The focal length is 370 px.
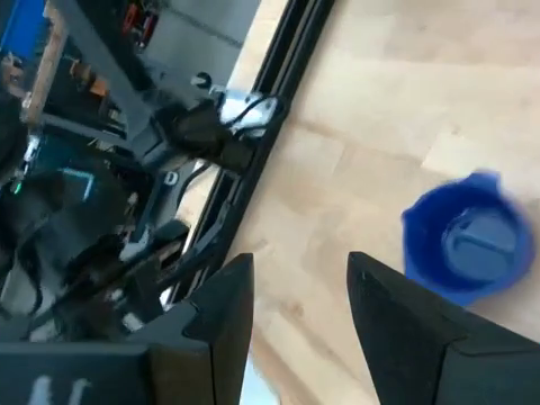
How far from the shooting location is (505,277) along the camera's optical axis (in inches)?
8.56

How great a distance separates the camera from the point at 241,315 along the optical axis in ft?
0.263

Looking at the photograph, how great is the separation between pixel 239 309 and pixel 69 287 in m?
0.244

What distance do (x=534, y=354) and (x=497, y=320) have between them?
0.248 metres

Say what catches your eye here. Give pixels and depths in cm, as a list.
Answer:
- dark blue cup [465,239]: 26.6 cm

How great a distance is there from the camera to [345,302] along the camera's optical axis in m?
0.342

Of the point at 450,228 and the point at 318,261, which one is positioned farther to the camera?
the point at 318,261

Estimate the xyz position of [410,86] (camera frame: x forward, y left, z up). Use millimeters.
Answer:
(339, -130, 108)

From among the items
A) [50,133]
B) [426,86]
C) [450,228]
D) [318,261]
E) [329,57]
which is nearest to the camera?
[450,228]

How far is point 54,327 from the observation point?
0.260 metres

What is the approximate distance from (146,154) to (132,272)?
6.25 inches

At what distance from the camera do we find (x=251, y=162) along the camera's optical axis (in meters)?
0.478

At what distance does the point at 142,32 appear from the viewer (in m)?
3.686

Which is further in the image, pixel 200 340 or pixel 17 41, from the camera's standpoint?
pixel 17 41

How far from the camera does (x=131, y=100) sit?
399mm

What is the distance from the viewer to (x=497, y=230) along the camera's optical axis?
250 mm

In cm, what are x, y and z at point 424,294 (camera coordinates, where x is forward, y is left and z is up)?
(7.6, -3.2, -1.9)

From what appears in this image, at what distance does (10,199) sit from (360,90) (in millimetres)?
343
